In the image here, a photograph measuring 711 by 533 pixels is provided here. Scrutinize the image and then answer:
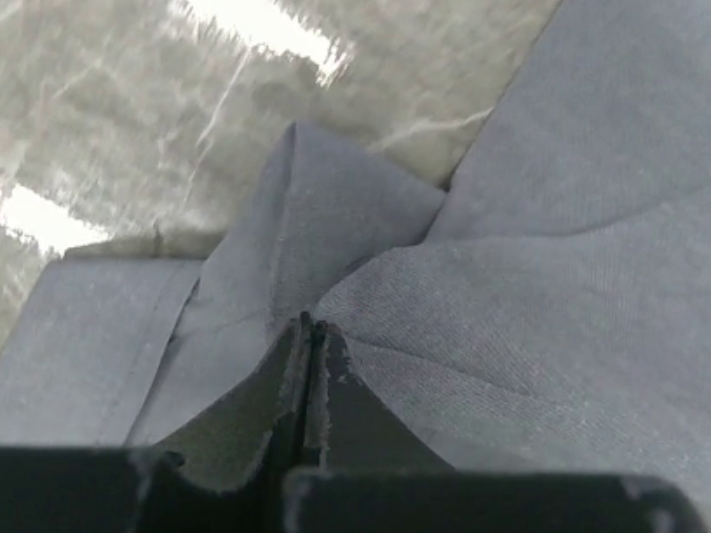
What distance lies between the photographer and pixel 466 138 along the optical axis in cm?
20.6

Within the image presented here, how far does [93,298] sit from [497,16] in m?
0.144

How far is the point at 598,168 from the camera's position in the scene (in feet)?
0.693

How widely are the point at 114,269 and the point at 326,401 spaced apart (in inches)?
4.78

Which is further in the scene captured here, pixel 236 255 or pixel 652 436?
pixel 652 436

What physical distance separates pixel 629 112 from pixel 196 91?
0.131 m

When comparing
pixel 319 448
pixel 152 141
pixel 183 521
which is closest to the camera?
pixel 183 521

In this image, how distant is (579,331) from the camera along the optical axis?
0.704 feet

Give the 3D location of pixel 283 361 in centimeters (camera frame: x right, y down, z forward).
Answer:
(-1.2, 1.6, 11.6)

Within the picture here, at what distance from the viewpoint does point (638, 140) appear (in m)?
0.211

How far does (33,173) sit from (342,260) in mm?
92

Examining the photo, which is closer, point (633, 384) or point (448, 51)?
point (448, 51)

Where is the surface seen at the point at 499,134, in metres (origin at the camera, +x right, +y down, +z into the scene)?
(0.043, -0.040, 0.206)

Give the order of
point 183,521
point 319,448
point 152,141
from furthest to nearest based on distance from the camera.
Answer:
point 152,141 → point 319,448 → point 183,521

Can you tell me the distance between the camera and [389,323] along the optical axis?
201mm

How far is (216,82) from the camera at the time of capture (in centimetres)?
19.3

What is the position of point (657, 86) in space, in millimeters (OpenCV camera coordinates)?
(92, -55, 208)

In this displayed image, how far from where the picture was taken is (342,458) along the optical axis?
78mm

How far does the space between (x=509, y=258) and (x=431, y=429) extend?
0.058 meters

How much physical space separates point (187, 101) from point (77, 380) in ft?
0.284

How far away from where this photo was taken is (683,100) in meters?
0.209

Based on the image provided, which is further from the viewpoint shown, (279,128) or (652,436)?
(652,436)

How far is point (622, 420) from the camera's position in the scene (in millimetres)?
220
